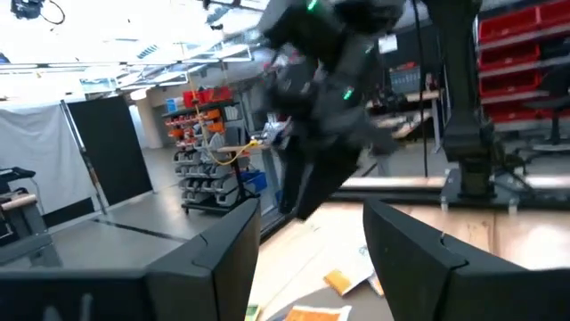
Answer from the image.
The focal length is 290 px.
From the lens, the spot at (35, 147) is about 3.63 meters away.
Seen from the camera, of the spot at (158, 232) and the spot at (407, 226) the further one is the spot at (158, 232).
Looking at the spot at (53, 247) and the spot at (451, 232), the camera sits closer to the spot at (451, 232).
The estimated depth of the spot at (87, 205) from the camera is 3.98 meters.
The spot at (238, 72) is at a depth of 5.66 meters.
The distance of the spot at (158, 232) from the spot at (238, 72) is about 3.60 meters.
Measured in 3D, the distance from the spot at (35, 147) to the spot at (407, 226) is 4.81 meters.
The spot at (451, 232) lies at a distance from the spot at (53, 247) of about 2.70 meters.
